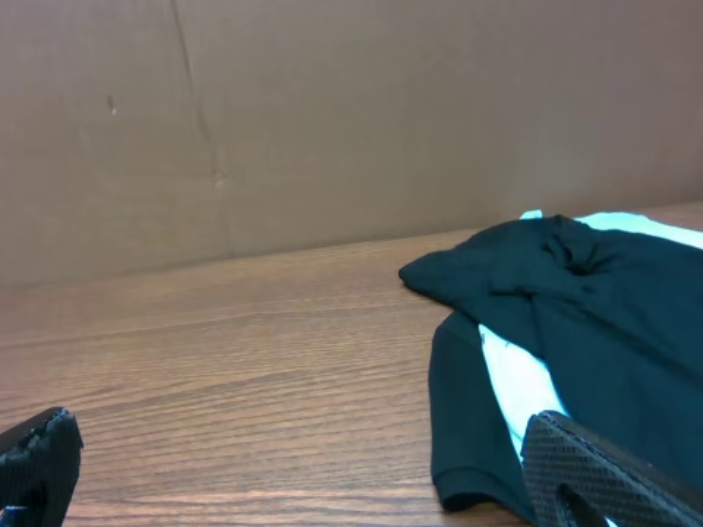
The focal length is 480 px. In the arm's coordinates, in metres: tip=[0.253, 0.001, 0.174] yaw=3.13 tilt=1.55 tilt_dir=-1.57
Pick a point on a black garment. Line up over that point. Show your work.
Black garment: pixel (642, 314)
Going straight down, the gripper lands: below the picture
Offset right in the picture ≈ 0.236 m
Offset up in the picture ≈ 0.237 m
Picture right, in the arm's axes = (cos(yaw), sin(yaw)) = (cos(3.13), sin(3.13)) = (-1.000, 0.012)
Picture up, in the arm's axes = (-sin(yaw), cos(yaw)) = (-0.012, -1.000)
Move = offset right × picture right + offset up × picture up = 0.236 × (-1.000, 0.012) + 0.237 × (-0.012, -1.000) = (-0.239, -0.234) m
Goal = tip + move = (0.253, 0.001) + (-0.239, -0.234) = (0.014, -0.233) m
Length of the move = √((-0.239)² + (-0.234)²) = 0.334 m
Lined up before the move (within 0.02 m)? 0.334 ≥ 0.02, so no
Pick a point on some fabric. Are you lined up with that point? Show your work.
Fabric: pixel (520, 381)
Going straight down, the gripper lands: below the picture
Offset right in the picture ≈ 0.133 m
Offset up in the picture ≈ 0.202 m
Picture right, in the arm's axes = (cos(yaw), sin(yaw)) = (cos(3.13), sin(3.13)) = (-1.000, 0.012)
Picture up, in the arm's axes = (-sin(yaw), cos(yaw)) = (-0.012, -1.000)
Move = offset right × picture right + offset up × picture up = 0.133 × (-1.000, 0.012) + 0.202 × (-0.012, -1.000) = (-0.135, -0.200) m
Goal = tip + move = (0.253, 0.001) + (-0.135, -0.200) = (0.118, -0.199) m
Length of the move = √((-0.135)² + (-0.200)²) = 0.241 m
Lined up (within 0.02 m)? 0.241 ≥ 0.02, so no
